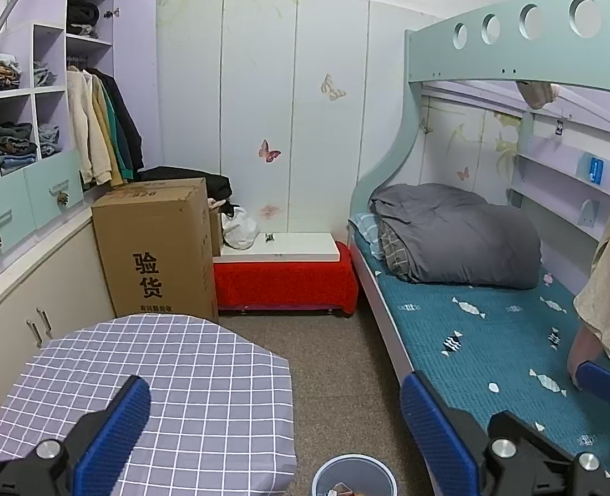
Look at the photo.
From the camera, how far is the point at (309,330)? 1.85 m
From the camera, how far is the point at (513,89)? 1.73 m
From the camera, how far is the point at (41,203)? 0.98 m
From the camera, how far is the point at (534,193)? 1.82 m
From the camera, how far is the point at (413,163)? 1.97 m
